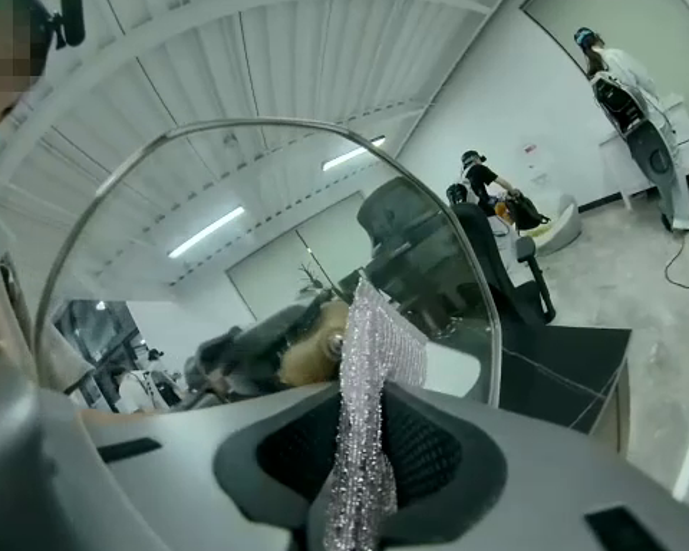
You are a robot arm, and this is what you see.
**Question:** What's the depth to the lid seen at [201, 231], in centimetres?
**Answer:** 264 centimetres

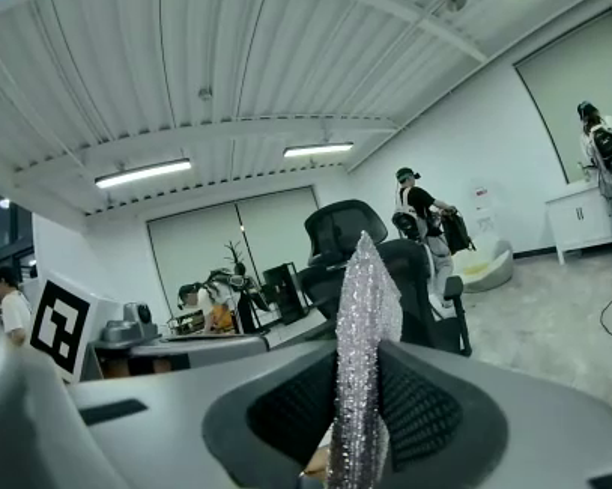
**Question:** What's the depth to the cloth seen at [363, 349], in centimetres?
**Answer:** 10 centimetres

